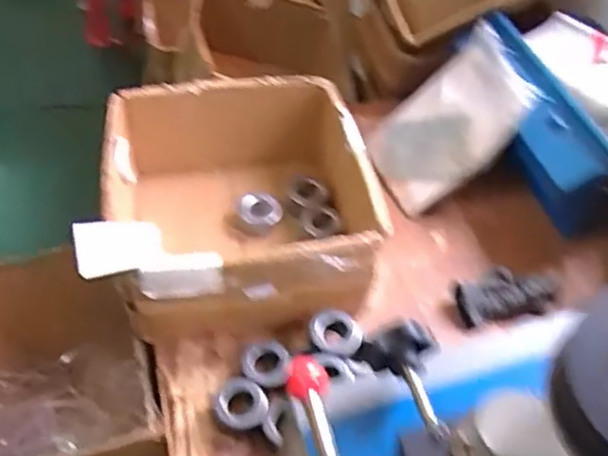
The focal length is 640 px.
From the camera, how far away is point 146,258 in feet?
2.360

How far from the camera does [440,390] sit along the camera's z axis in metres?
0.596

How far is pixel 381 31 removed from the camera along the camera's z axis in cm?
114.1

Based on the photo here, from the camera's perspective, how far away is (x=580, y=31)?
3.377ft

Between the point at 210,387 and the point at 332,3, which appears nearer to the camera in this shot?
the point at 210,387

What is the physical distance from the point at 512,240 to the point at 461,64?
0.289 meters

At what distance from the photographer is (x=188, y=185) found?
1035 mm

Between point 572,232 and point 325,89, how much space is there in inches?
17.45

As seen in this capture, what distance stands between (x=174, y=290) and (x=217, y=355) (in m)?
0.145

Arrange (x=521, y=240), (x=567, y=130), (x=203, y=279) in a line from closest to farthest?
1. (x=203, y=279)
2. (x=567, y=130)
3. (x=521, y=240)

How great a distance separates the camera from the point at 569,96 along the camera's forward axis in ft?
2.991

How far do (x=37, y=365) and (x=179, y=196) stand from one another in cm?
36.2

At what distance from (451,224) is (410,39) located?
1.040 feet

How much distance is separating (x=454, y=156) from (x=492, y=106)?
3.74 inches

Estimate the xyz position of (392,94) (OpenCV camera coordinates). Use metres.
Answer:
(0.167, -0.251, 1.202)

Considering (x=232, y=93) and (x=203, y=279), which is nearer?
(x=203, y=279)

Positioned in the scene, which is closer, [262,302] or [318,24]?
[262,302]

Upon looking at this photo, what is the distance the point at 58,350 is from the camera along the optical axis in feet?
3.456

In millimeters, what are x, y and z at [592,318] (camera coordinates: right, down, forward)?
(183, 57, 404)

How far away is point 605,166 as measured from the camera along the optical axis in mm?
882

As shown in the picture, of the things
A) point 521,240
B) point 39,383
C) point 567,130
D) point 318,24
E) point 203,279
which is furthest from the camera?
point 318,24

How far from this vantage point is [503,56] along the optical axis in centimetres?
97.8

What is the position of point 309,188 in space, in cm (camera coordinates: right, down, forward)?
(0.9, -6.1, 100.6)
